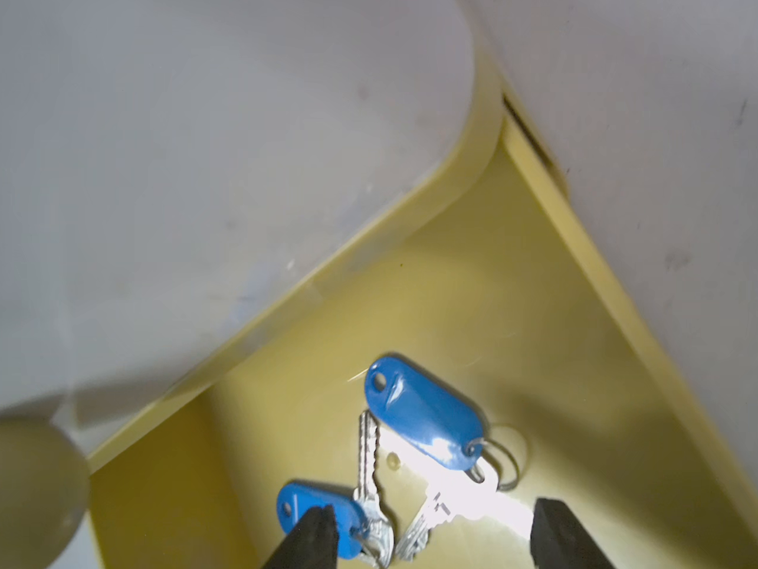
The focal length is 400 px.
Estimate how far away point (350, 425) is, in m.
0.158
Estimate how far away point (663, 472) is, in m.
0.106
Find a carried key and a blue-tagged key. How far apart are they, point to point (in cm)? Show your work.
Carried key: at (377, 540), depth ≈ 14.9 cm
Blue-tagged key: at (413, 405), depth ≈ 14.0 cm
Difference in the image plane ≈ 5.2 cm
Depth difference = 14.9 - 14.0 = 0.9 cm
Straight-line distance = sqrt(difference in the image plane^2 + depth difference^2) = sqrt(5.2^2 + 0.9^2) = 5.3 cm
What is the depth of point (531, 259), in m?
0.123
